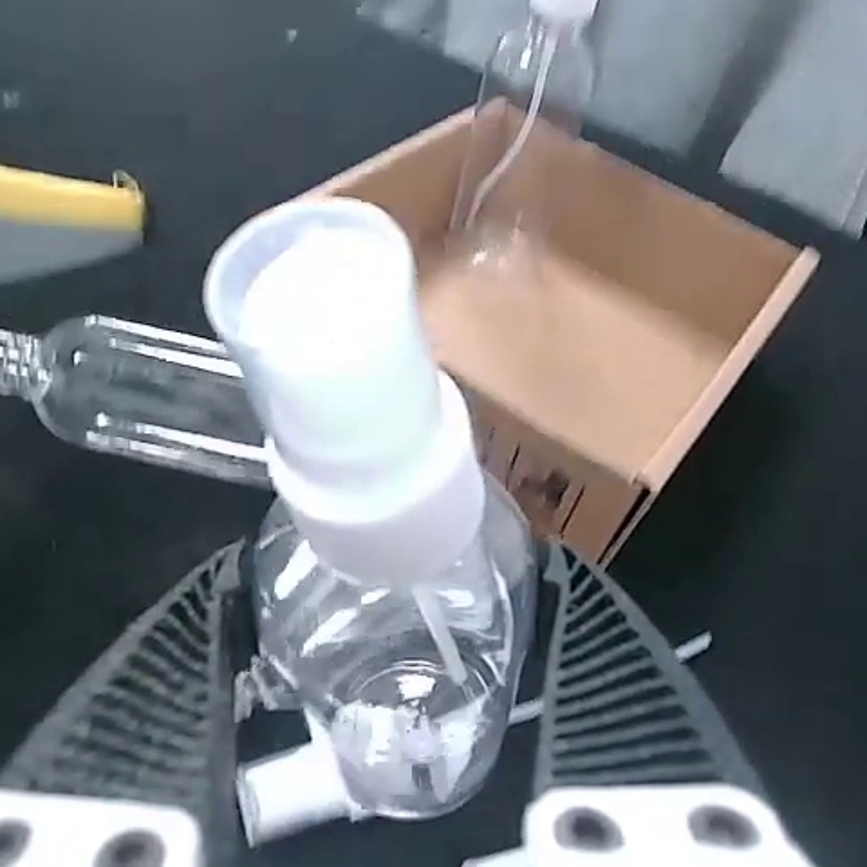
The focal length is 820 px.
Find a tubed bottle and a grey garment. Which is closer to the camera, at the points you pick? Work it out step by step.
Tubed bottle: at (537, 85), depth ≈ 31.3 cm
Grey garment: at (790, 94), depth ≈ 61.6 cm
Depths: 31.3 < 61.6
Closer to the camera: tubed bottle
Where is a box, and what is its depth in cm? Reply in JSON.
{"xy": [596, 369], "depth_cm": 32.5}
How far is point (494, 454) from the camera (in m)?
0.257
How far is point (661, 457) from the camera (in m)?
0.233
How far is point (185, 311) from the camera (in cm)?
30.9
